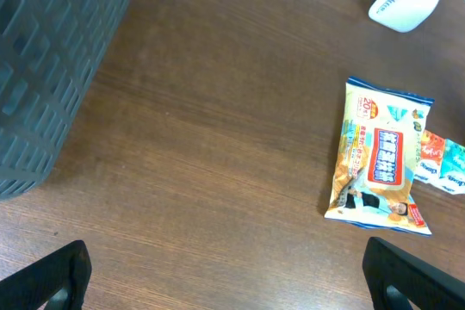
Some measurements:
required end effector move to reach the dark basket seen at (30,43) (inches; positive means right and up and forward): -5, +2, +5
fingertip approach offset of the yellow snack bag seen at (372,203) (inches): 10
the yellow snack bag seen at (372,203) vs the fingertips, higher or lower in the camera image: higher
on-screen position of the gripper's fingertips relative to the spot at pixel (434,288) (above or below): above
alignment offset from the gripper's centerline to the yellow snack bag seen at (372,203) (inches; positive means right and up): +8, -6
